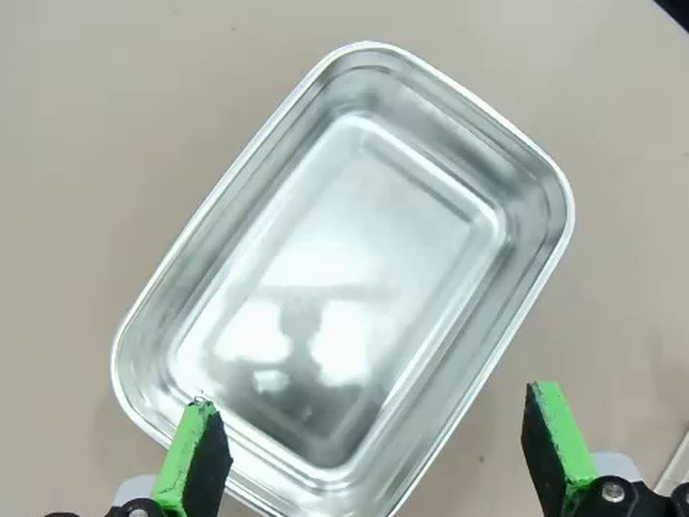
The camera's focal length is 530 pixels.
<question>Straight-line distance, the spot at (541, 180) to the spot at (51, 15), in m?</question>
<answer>They're about 0.287 m apart.</answer>
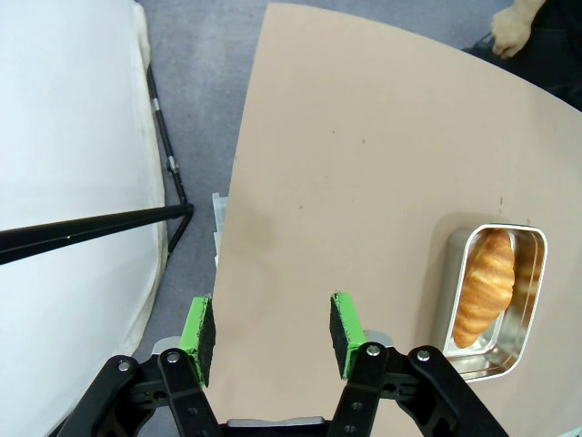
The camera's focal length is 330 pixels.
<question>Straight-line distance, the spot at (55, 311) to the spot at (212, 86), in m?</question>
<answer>They're about 0.989 m apart.</answer>
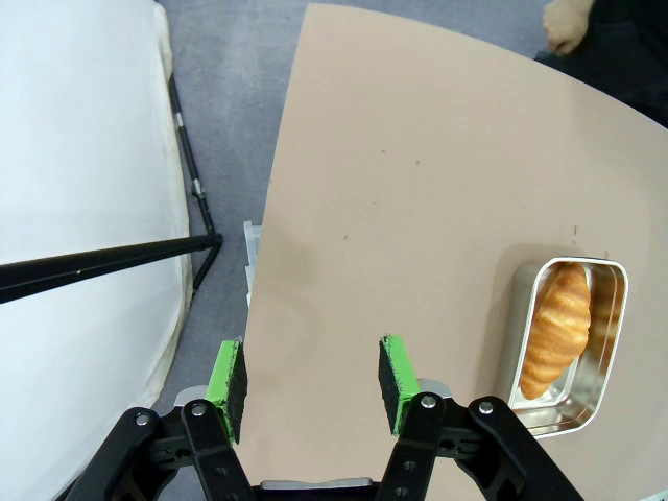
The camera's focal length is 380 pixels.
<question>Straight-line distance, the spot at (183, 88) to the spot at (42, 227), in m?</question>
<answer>They're about 0.832 m apart.</answer>
